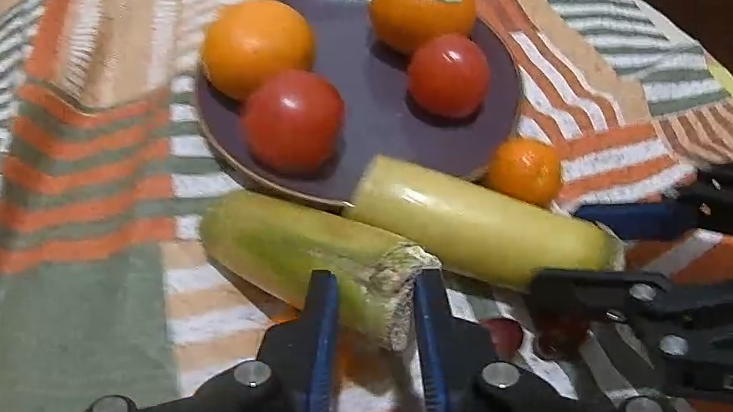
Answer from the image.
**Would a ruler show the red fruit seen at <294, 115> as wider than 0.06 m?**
No

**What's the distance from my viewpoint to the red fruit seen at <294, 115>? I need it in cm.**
Around 20.9 cm

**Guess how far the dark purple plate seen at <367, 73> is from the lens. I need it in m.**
Around 0.291 m

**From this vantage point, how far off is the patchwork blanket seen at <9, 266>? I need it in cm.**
Around 18.0 cm

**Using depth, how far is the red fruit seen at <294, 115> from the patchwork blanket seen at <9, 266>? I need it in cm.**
Around 16.9 cm

